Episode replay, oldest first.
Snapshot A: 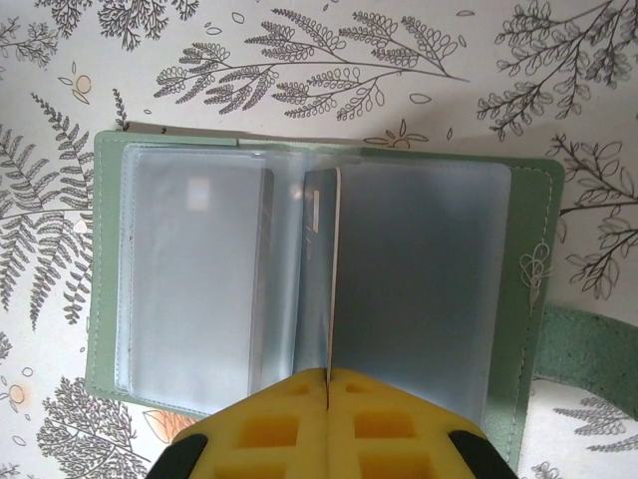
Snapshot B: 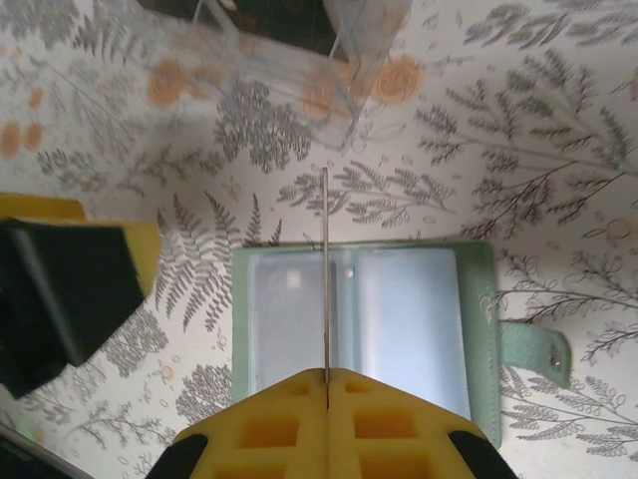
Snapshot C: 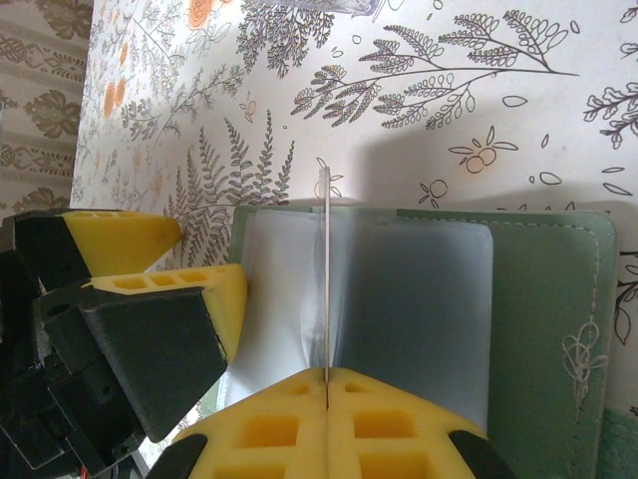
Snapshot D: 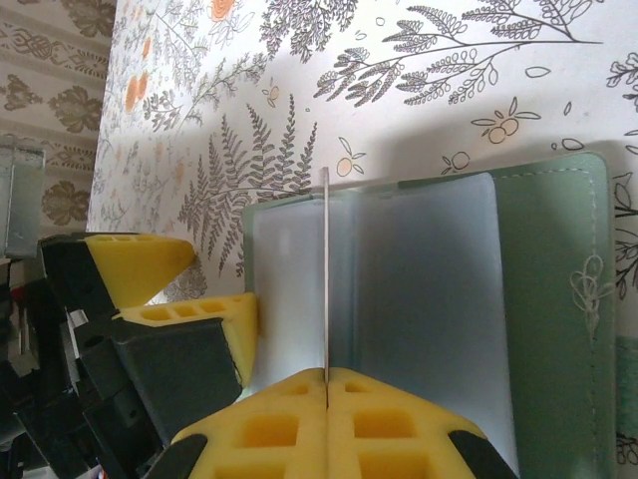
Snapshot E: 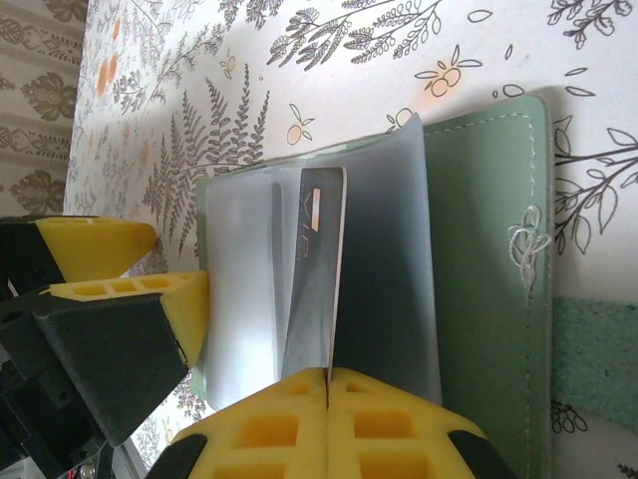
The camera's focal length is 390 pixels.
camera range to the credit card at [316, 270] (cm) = 10
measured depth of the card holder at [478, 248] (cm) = 9
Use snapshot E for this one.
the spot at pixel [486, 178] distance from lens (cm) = 9
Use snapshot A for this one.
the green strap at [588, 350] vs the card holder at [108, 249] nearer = green strap
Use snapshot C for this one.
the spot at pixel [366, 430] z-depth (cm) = 7
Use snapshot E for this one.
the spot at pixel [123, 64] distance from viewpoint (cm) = 35
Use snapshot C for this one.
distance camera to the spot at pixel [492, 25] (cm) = 11
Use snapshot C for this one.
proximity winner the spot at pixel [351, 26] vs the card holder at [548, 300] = card holder at [548, 300]
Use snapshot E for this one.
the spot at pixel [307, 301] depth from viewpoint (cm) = 11
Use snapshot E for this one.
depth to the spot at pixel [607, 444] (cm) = 7
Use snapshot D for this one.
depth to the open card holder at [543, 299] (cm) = 10
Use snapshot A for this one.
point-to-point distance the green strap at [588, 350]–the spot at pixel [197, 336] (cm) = 13
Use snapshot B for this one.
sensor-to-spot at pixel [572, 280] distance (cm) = 18
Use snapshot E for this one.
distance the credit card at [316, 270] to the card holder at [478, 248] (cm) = 4
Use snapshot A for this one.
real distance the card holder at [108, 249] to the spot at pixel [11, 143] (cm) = 7
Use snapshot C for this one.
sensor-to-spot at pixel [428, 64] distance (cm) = 12
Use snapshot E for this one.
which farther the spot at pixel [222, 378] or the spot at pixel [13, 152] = spot at pixel [13, 152]
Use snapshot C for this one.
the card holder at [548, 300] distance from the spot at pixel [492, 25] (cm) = 8
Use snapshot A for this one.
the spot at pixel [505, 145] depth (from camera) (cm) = 11
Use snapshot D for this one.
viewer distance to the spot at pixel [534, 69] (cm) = 11
